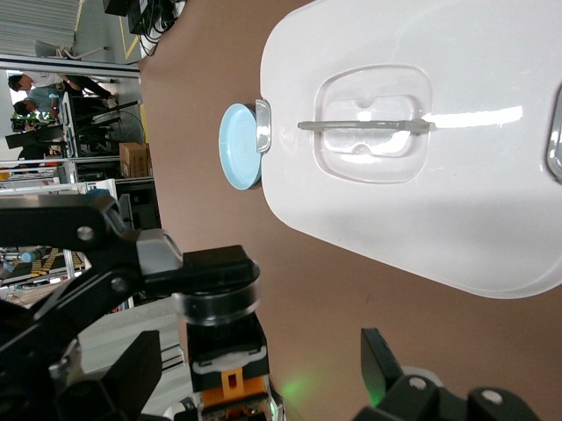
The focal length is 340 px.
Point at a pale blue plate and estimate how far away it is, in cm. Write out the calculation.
Location: (241, 160)
Opposite edges: (233, 105), (244, 188)
Size in the image = √((244 - 233)² + (188 - 105)²) = 84 px
Real size ≈ 18.7 cm
Distance from the camera = focal length · real size / size in the image = 340 · 18.7 / 84 = 75.7 cm
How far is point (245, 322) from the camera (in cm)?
17.1
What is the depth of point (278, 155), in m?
0.40
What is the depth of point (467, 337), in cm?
40.9
